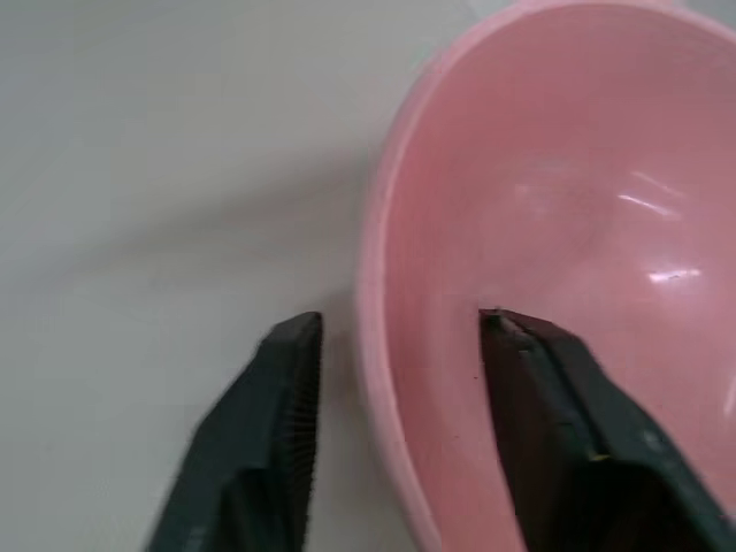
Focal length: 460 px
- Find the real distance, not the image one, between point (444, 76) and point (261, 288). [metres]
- 0.064 m
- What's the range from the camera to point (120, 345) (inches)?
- 4.0 in
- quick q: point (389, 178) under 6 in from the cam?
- yes
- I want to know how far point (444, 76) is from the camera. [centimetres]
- 9.2 cm
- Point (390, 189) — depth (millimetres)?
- 88 mm
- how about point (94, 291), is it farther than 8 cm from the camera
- yes
